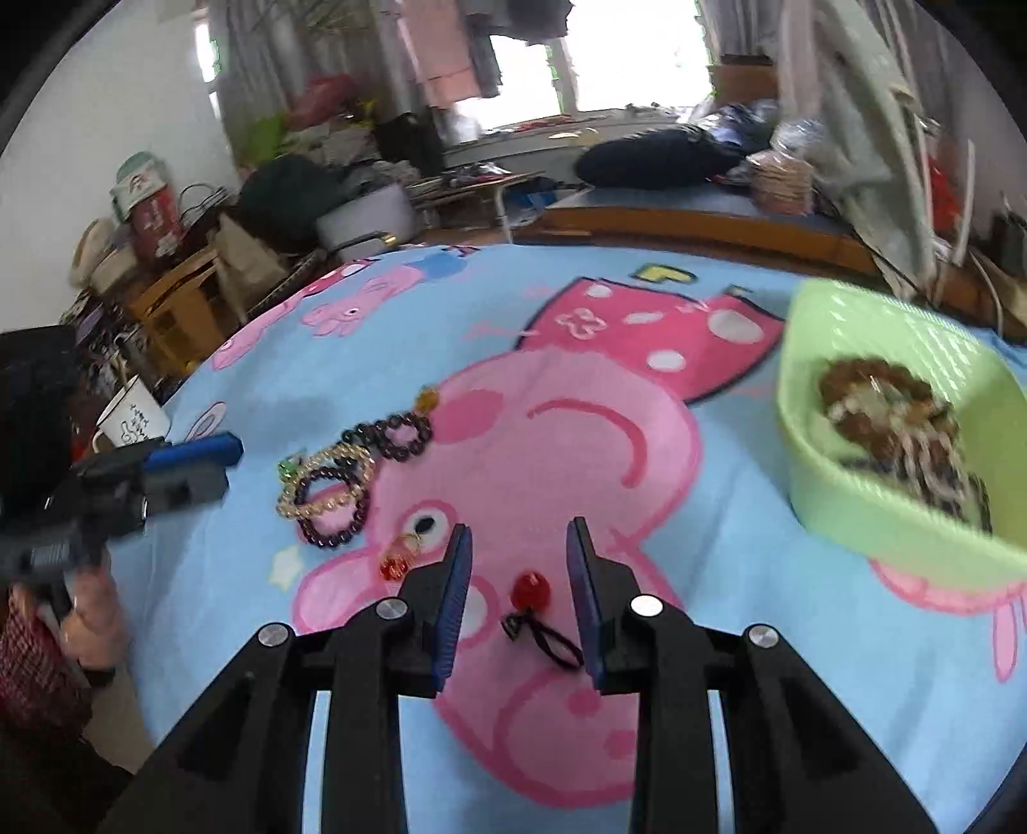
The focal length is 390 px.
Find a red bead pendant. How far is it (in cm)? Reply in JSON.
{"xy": [529, 592], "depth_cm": 13.7}
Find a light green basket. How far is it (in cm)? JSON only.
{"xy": [836, 319], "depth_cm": 16.9}
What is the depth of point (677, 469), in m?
0.167
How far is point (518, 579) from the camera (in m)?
0.141
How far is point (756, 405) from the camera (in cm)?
18.3
